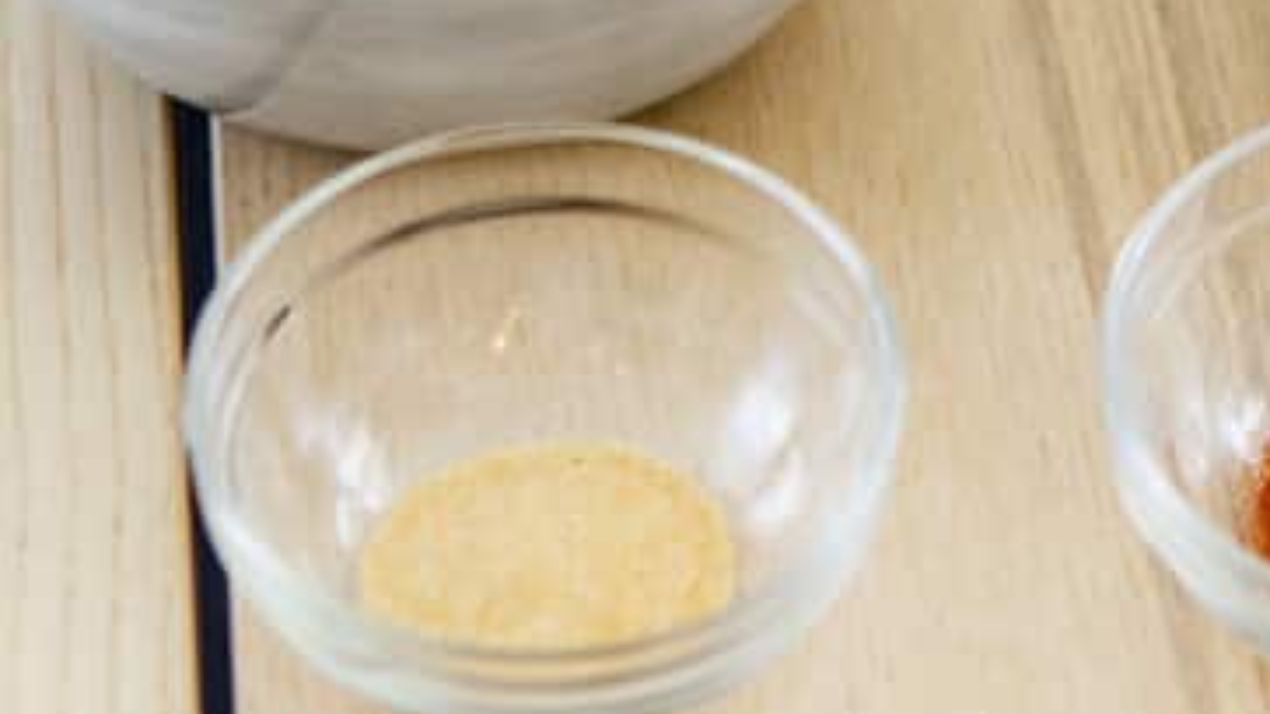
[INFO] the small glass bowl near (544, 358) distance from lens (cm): 70.7
